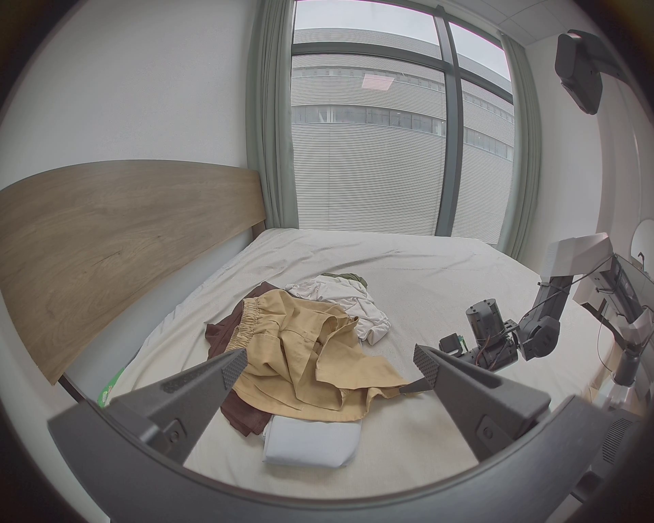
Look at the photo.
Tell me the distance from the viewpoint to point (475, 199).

1.285 m

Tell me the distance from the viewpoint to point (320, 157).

1.306 m

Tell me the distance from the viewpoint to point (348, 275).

0.653 m

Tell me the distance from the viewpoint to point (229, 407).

0.226 m

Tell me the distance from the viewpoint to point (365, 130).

1.211 m

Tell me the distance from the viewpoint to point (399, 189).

1.388 m

